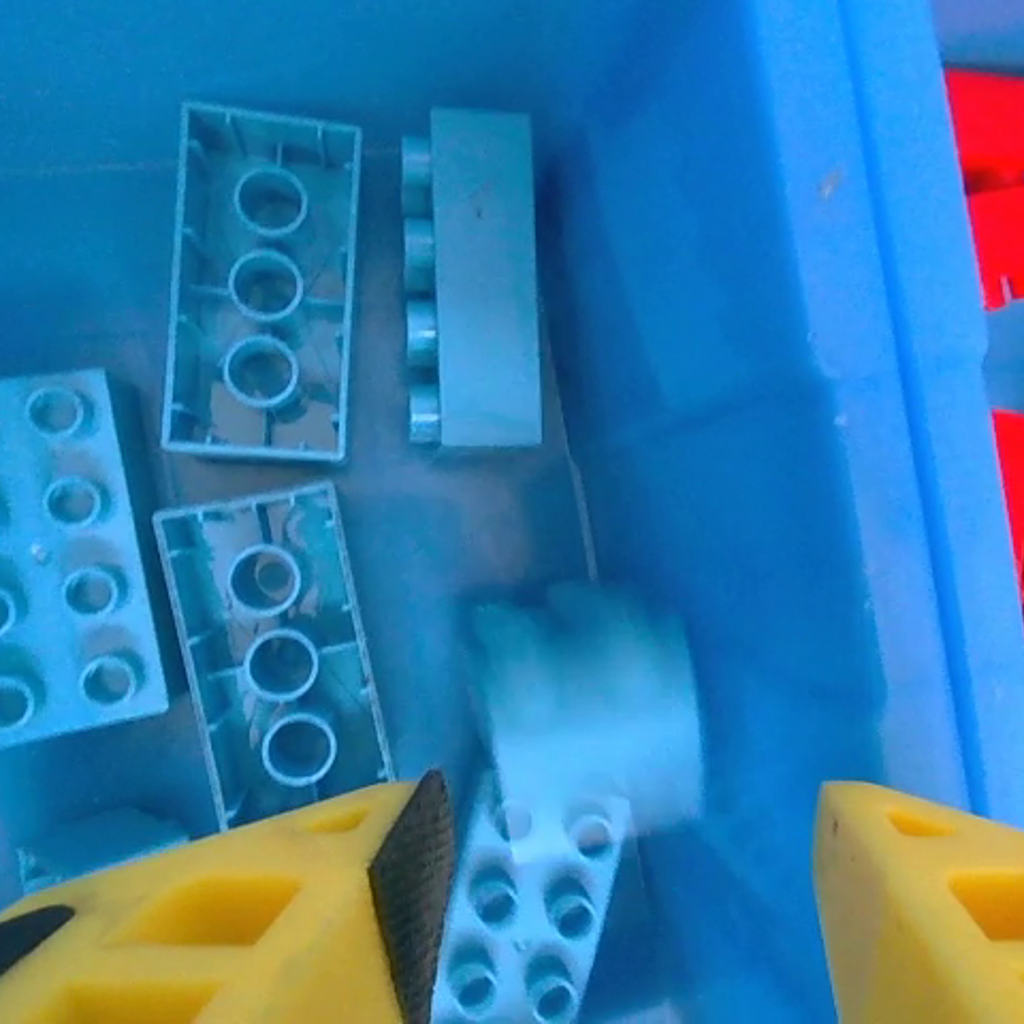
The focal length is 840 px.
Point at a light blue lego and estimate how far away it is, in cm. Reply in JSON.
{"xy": [265, 250], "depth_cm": 15.0}
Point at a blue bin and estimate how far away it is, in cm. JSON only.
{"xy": [781, 368], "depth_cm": 9.5}
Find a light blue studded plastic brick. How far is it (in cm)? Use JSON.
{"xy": [259, 581], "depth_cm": 15.7}
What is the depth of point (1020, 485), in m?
0.186
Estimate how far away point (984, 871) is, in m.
0.069
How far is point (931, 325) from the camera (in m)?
0.091
